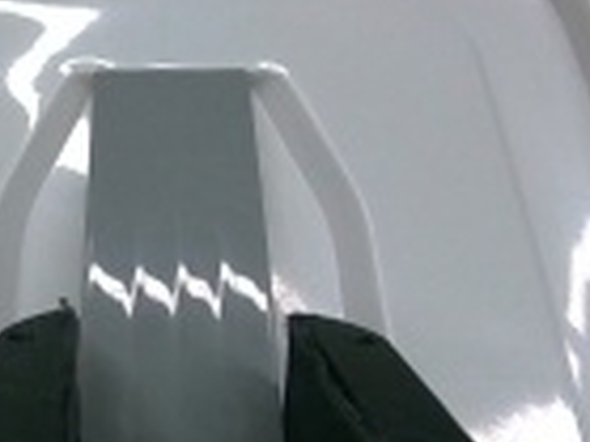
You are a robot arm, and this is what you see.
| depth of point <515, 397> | 6.4 inches |
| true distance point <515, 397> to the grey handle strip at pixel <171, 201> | 2.6 inches |
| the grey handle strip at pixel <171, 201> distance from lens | 6.1 inches |
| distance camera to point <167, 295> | 5.3 inches |
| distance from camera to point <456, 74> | 8.2 inches |
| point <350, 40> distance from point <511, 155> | 1.6 inches |
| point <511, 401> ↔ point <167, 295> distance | 2.5 inches |
